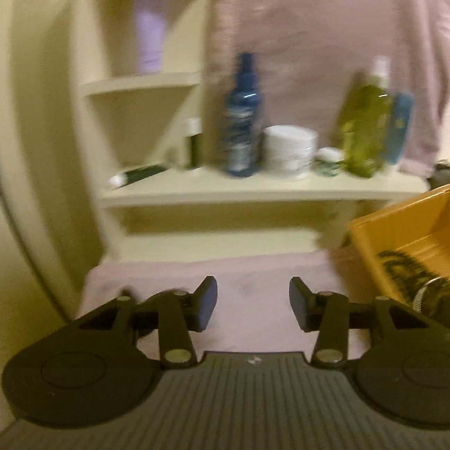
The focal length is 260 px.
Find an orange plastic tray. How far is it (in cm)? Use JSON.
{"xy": [446, 228], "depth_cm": 33.5}
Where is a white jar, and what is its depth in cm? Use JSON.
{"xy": [290, 146], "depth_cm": 29.8}
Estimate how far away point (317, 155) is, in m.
0.346
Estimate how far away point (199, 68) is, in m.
0.279
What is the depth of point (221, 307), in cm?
26.7
